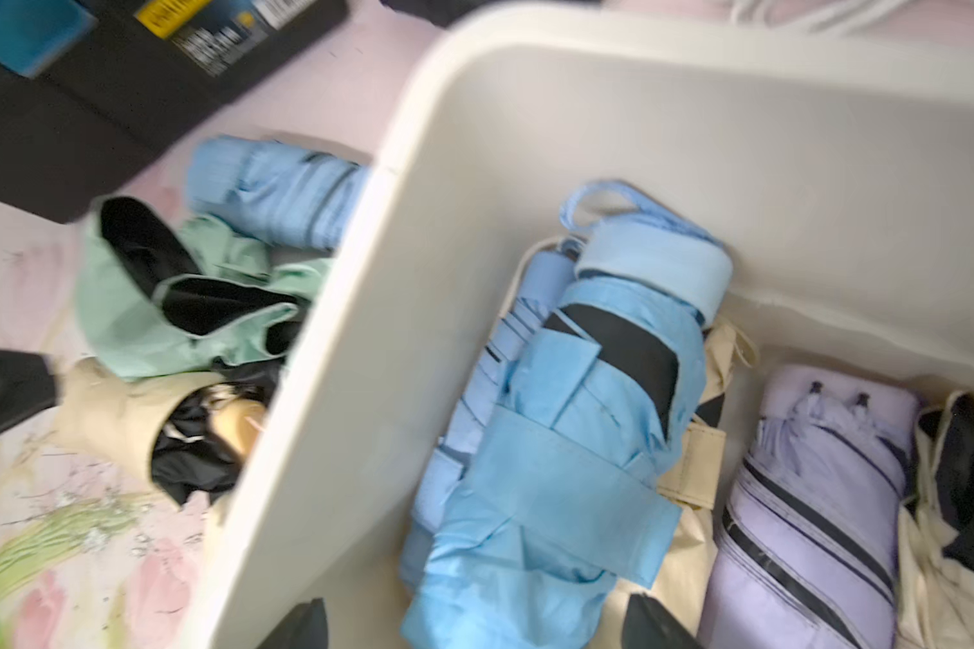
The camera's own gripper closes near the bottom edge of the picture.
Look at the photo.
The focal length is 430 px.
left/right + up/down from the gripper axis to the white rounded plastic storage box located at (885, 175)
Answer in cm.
right: 10.0 centimetres, up: 8.2 centimetres

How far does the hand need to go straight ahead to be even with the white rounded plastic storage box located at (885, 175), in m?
around 0.053 metres

